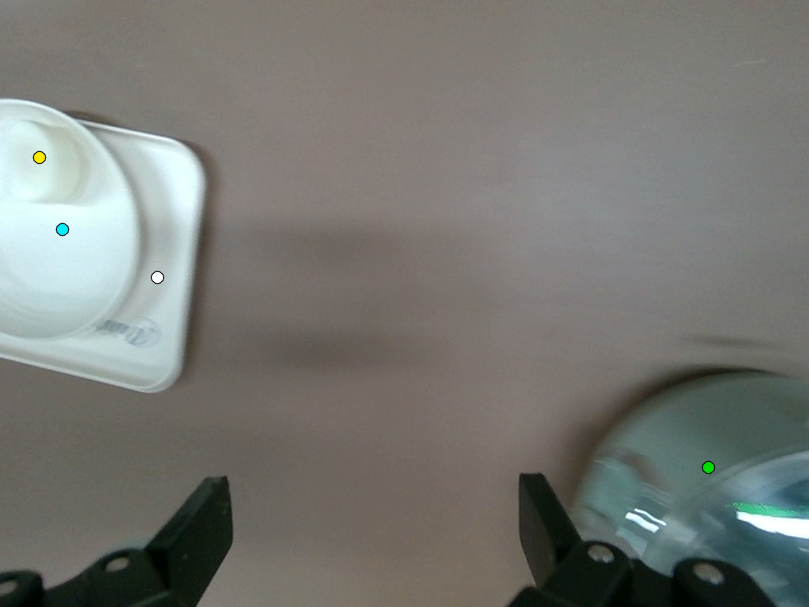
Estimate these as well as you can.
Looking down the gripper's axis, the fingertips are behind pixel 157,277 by 267 mm.
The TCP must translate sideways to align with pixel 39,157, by 298 mm to the left.
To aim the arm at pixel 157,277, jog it 203 mm to the left and 54 mm up.
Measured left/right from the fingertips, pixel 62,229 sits 288 mm to the left.
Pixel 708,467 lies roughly 232 mm from the fingertips.
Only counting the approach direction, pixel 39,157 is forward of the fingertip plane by 269 mm.
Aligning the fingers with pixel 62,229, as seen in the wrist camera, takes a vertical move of 95 mm up.
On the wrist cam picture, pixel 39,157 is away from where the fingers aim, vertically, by 155 mm up.
